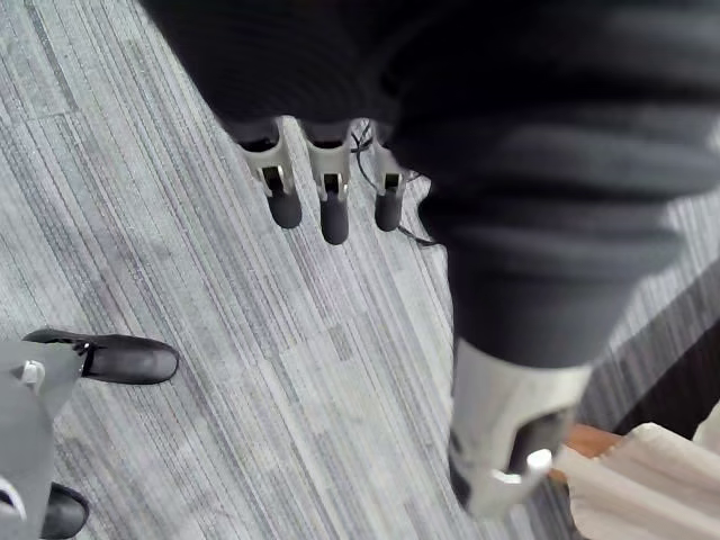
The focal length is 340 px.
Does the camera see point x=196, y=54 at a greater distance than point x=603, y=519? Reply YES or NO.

NO.

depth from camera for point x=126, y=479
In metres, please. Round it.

0.52 m.

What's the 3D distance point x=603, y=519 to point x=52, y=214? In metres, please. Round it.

0.99 m.

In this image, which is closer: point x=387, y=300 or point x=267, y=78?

Point x=267, y=78.

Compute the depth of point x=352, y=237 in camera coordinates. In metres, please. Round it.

0.65 m.

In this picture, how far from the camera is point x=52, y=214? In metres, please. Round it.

0.48 m.

